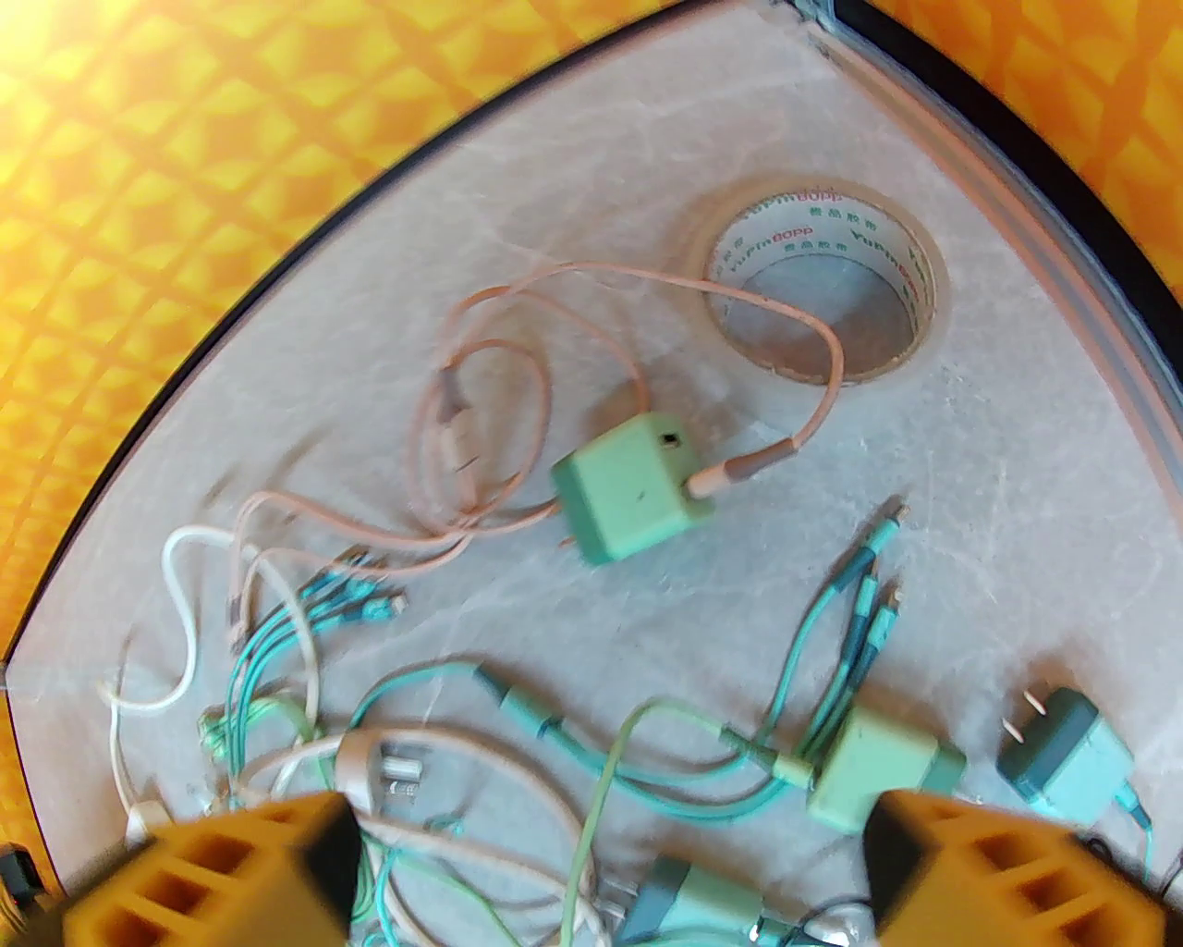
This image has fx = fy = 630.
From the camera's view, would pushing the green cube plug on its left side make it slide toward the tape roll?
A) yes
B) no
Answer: A
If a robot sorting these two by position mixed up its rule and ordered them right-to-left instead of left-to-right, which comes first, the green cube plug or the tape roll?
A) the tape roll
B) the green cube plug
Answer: A
